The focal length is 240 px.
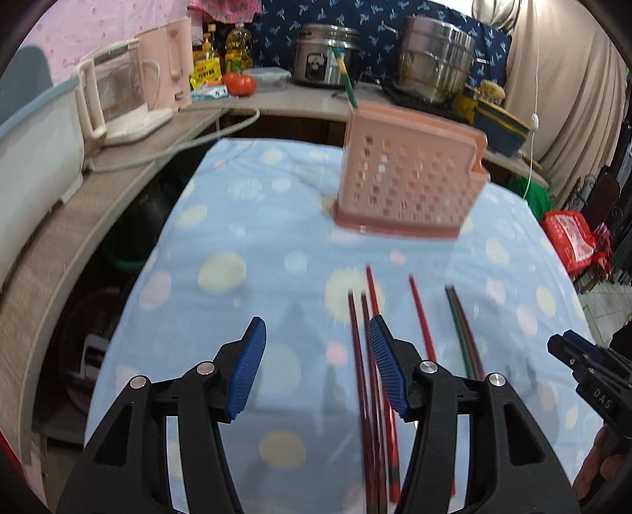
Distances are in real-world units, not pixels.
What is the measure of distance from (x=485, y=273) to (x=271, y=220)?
29.5 centimetres

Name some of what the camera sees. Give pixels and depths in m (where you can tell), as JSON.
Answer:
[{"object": "steel pot", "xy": [435, 55]}, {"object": "pink perforated utensil basket", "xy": [409, 178], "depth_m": 0.241}, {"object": "counter", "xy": [300, 100], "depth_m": 0.599}, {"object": "kettle", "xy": [118, 94]}, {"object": "rice cooker", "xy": [324, 55], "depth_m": 0.620}, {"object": "green chopstick", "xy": [344, 79], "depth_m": 0.217}]

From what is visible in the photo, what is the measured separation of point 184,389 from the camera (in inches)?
2.44

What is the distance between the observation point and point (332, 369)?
0.191 m

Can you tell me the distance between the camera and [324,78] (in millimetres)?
688

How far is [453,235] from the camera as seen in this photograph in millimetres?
309

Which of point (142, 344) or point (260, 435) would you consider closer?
point (260, 435)

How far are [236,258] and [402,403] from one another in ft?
0.761

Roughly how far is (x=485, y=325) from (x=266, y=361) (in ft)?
0.785

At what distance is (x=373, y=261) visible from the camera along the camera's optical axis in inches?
10.72

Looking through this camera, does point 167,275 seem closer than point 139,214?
Yes

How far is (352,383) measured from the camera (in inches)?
7.24

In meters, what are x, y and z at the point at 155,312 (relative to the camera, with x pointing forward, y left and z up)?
(0.206, 0.164, -0.057)

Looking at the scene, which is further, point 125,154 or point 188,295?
point 125,154

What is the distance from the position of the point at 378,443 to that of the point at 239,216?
0.296 m

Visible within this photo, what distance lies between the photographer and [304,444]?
5.78 inches

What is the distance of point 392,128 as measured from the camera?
201 mm

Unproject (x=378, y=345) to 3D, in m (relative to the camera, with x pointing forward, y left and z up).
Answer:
(0.103, -0.028, -0.040)
